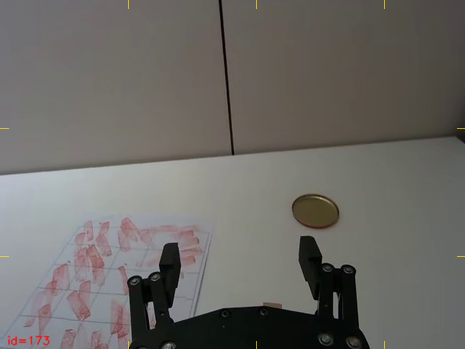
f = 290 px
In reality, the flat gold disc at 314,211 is 6.5 cm wide.
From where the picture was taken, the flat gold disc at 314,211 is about 40.4 cm away.
